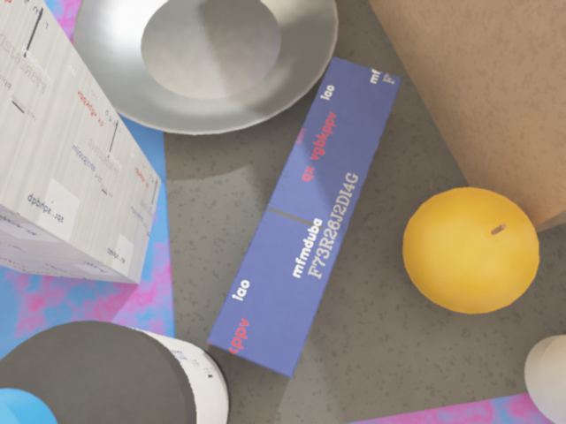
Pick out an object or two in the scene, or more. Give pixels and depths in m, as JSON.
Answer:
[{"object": "box", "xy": [306, 220], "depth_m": 0.228}]

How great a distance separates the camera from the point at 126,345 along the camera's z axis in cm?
12.8

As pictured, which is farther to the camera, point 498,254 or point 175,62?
point 175,62

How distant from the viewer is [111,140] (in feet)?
0.666

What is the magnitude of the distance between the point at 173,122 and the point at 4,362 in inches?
7.04

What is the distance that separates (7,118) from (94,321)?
68 millimetres

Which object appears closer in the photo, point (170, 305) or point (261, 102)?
point (170, 305)

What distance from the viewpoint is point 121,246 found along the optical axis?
226 mm

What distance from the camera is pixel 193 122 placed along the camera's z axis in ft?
0.896

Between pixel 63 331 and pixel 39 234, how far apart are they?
0.051 meters

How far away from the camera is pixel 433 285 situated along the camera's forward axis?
21.4 centimetres

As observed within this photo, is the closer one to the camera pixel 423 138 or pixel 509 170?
pixel 509 170

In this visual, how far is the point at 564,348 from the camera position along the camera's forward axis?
21.3 cm

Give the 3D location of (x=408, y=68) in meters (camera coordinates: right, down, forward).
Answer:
(0.090, -0.103, 0.306)

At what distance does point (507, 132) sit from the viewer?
0.227 metres

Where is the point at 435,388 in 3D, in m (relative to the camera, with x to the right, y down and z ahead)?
(0.084, 0.098, 0.236)

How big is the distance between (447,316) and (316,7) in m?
0.228

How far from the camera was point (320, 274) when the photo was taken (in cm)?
21.8
